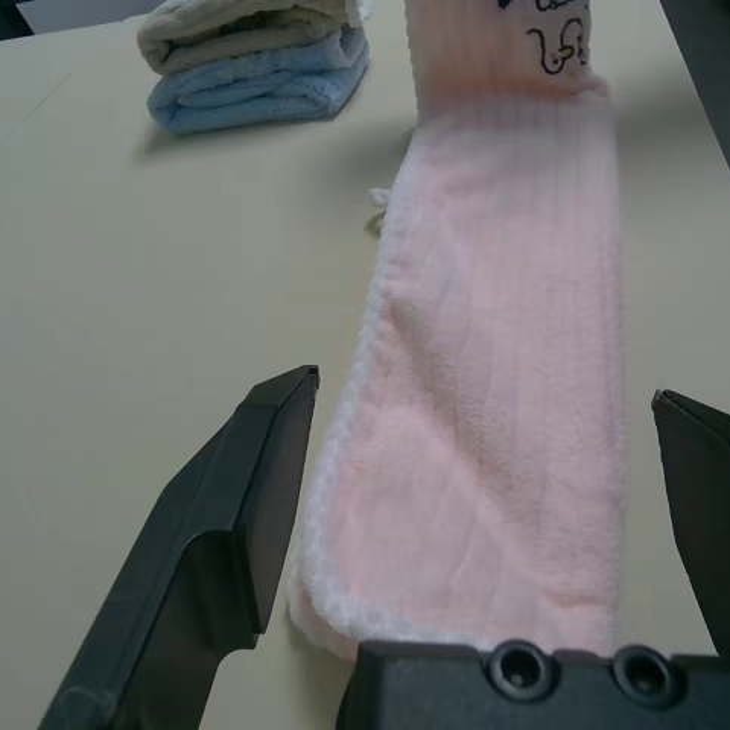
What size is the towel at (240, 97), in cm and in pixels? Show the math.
Actual size ≈ 16.7 cm
Edges: (156, 119), (365, 66)
Apparent size = √((365 - 156)² + (119 - 66)²) = 216 px
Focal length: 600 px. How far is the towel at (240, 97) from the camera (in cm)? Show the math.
Depth = focal length · actual size / apparent size = 600 · 16.7 / 216 = 46.4 cm
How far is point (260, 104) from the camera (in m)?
0.455
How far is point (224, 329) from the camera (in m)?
0.305
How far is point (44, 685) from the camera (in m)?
0.194
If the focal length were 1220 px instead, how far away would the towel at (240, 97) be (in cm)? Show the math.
Depth = focal length · actual size / apparent size = 1220 · 16.7 / 216 = 94.3 cm
